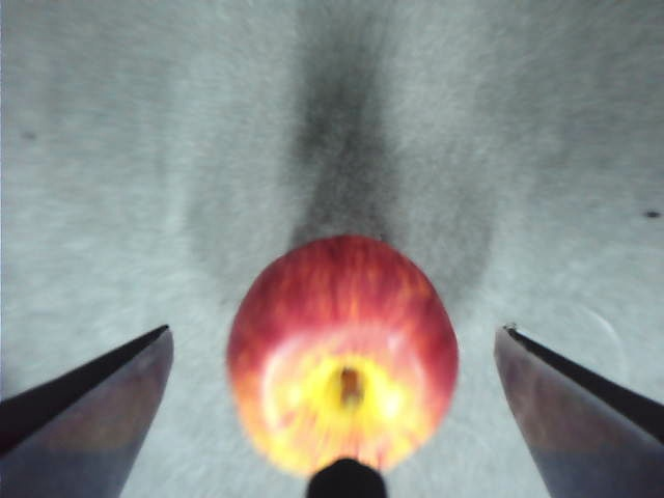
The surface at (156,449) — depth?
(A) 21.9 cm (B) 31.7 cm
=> A
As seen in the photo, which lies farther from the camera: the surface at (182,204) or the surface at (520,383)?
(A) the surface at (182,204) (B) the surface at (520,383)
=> A
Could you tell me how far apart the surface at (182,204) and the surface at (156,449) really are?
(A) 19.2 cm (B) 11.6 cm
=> B
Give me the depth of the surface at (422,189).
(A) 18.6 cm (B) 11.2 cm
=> A
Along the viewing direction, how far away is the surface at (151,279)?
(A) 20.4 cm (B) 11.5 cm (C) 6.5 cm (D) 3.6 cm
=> A
